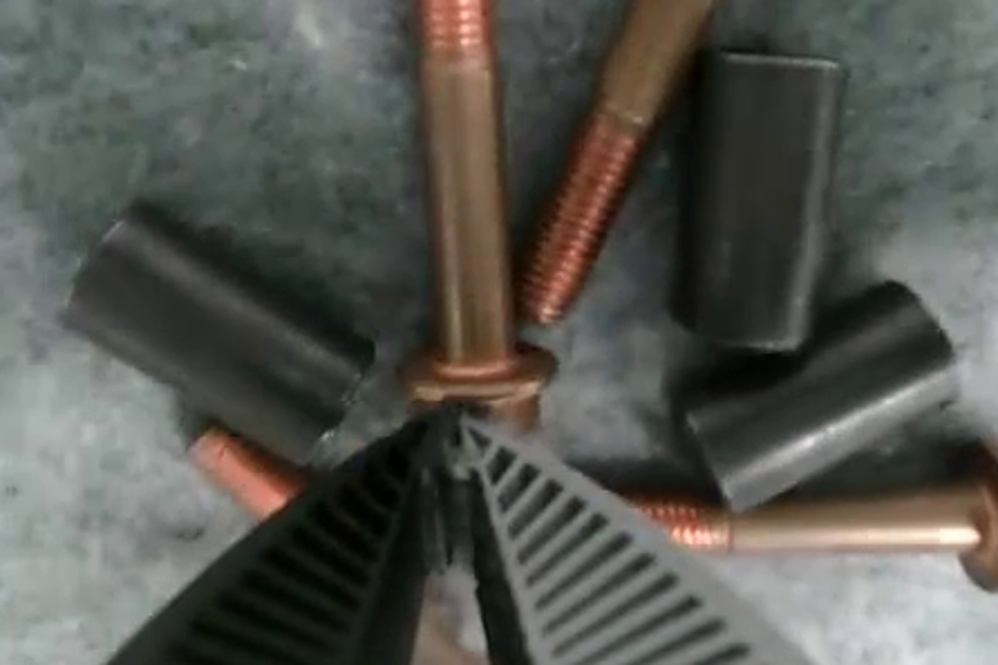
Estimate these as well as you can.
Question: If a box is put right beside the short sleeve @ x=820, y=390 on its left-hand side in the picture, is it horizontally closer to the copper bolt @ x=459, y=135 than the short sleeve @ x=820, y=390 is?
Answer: yes

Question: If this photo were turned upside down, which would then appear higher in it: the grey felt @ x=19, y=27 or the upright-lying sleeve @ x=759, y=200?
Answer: the upright-lying sleeve

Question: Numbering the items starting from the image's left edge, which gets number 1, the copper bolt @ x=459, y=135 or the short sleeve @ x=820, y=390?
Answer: the copper bolt

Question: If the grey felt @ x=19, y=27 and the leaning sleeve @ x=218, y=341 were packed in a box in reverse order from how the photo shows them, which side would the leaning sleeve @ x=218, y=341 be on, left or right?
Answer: left

